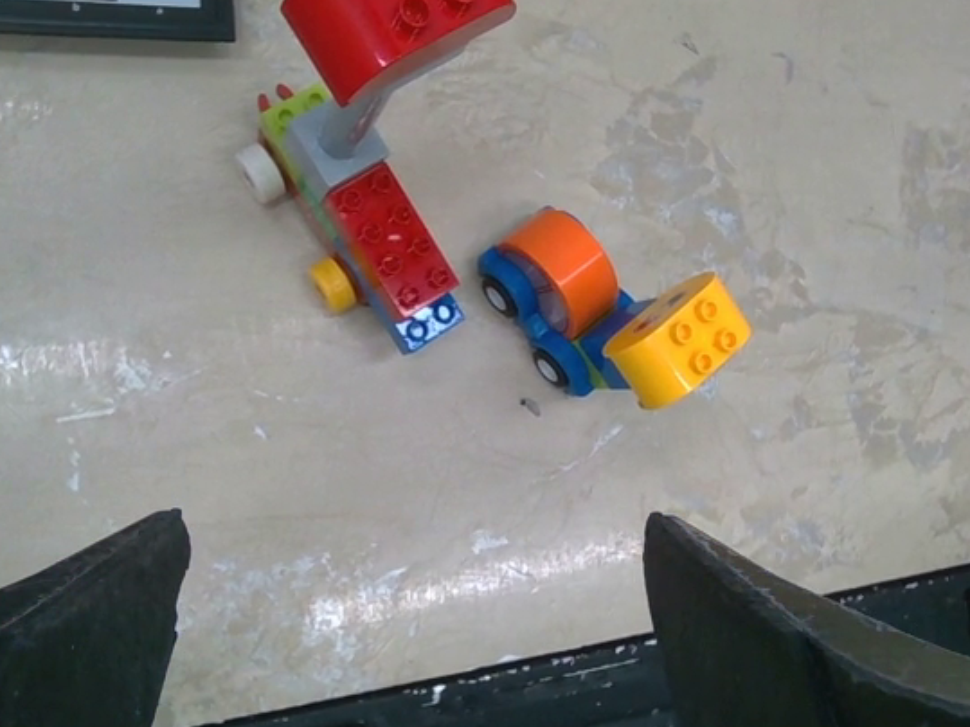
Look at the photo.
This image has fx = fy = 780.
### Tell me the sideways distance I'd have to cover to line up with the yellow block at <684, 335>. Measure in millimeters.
right: 105

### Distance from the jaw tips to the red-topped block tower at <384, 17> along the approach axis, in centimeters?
13.0

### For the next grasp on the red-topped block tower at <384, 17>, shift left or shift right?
left

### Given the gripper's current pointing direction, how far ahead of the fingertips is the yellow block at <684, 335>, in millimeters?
158

